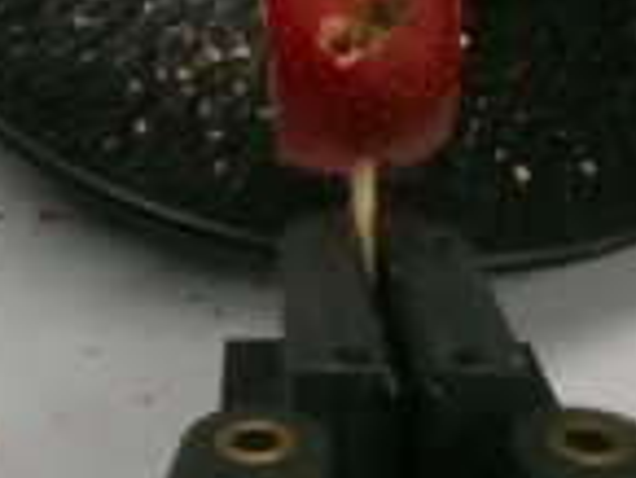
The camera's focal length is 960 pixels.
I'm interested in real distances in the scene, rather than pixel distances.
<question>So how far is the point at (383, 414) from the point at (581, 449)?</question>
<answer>The point at (581, 449) lies at a distance from the point at (383, 414) of about 1.6 cm.</answer>
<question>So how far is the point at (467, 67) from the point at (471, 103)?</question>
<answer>The point at (471, 103) lies at a distance from the point at (467, 67) of about 1.2 cm.</answer>
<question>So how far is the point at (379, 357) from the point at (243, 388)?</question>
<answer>The point at (243, 388) lies at a distance from the point at (379, 357) of about 1.4 cm.</answer>
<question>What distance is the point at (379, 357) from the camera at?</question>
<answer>The camera sees the point at (379, 357) at a depth of 8.1 cm.</answer>
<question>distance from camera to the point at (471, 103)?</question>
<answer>The distance between the lens and the point at (471, 103) is 20.2 cm.</answer>
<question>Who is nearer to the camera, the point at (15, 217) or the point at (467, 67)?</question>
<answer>In this photo, of the point at (15, 217) and the point at (467, 67), the one closer to the camera is the point at (15, 217).</answer>
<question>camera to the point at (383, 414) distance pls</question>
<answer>From the lens, the point at (383, 414) is about 8.0 cm away.</answer>
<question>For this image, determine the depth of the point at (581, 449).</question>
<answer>The point at (581, 449) appears at a camera distance of 7.4 cm.</answer>
